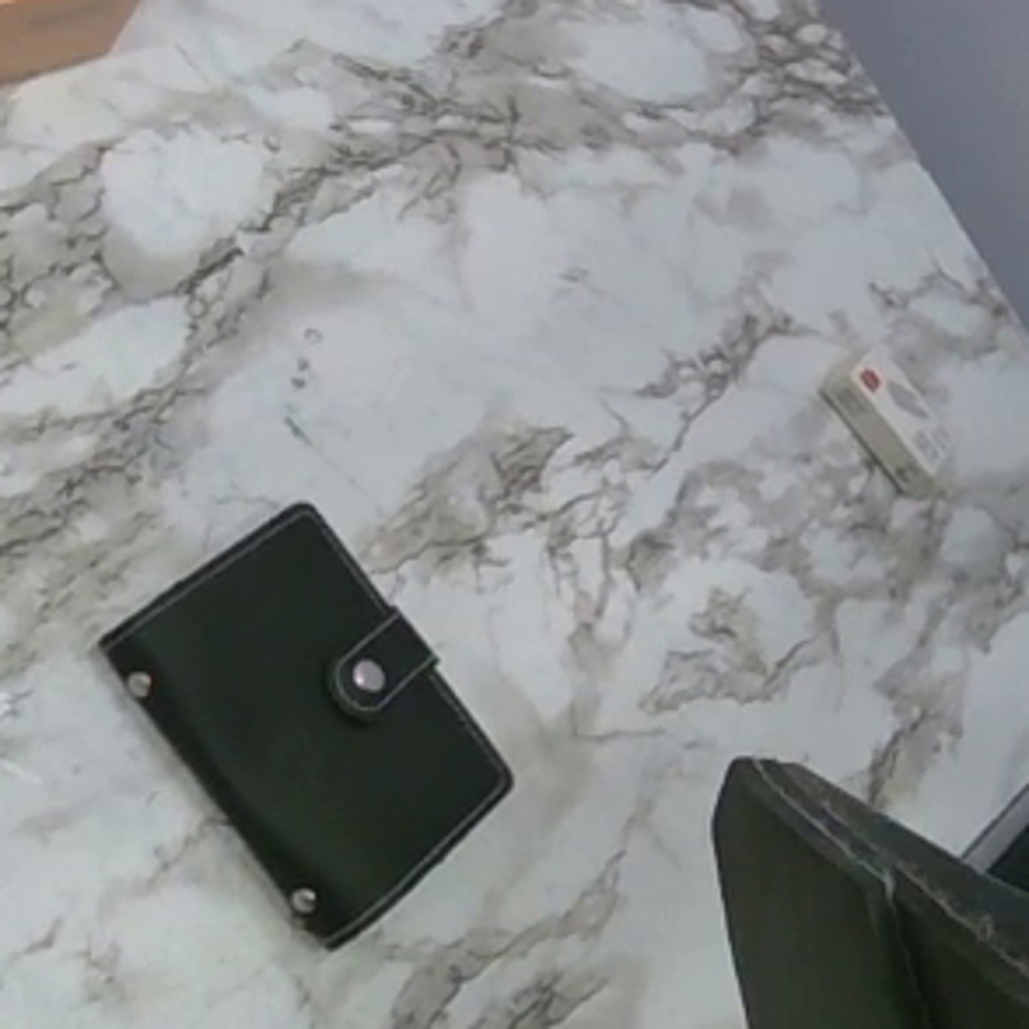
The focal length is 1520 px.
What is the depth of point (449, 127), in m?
0.55
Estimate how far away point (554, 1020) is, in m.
0.45
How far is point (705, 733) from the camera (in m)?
0.51
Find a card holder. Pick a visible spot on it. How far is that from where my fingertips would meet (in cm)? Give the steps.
Where the fingertips would meet: at (283, 795), depth ~ 14.9 cm
Card holder: at (274, 670), depth ~ 41.7 cm
Forward = object depth - fingertip depth = 41.7 - 14.9 = 26.8 cm
Right of the fingertips ~ -1.6 cm
Down from the fingertips ~ 0.0 cm
Distance = sqrt(forward**2 + right**2 + down**2) = sqrt(26.8**2 + (-1.6)**2 + 0.0**2) = 26.8 cm
